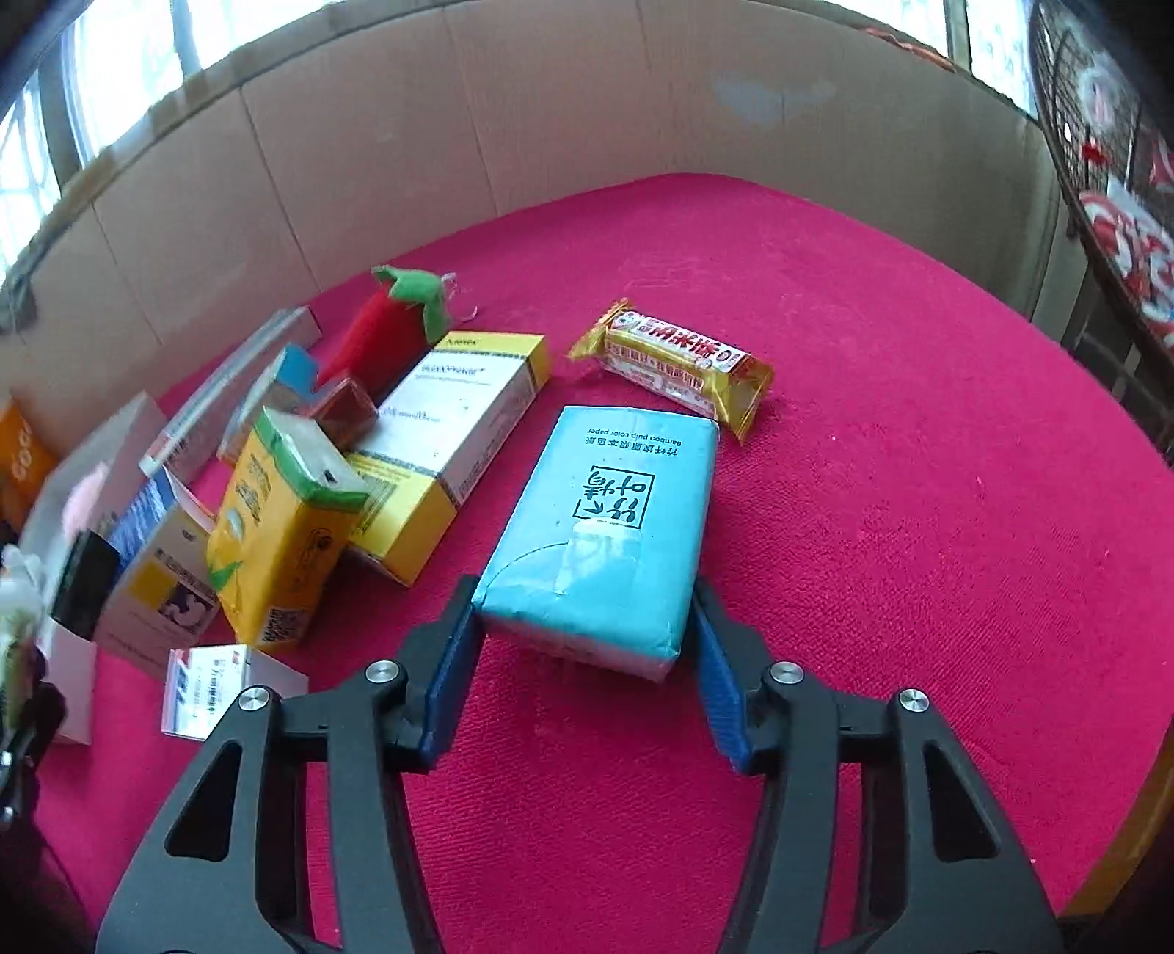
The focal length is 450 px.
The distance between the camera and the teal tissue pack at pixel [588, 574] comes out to 10.1 centimeters.
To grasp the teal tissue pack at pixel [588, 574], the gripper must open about 4.8 centimeters.
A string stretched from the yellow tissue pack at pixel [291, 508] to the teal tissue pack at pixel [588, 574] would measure 8.5 centimeters.
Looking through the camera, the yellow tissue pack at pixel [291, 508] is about 10.9 centimeters away.
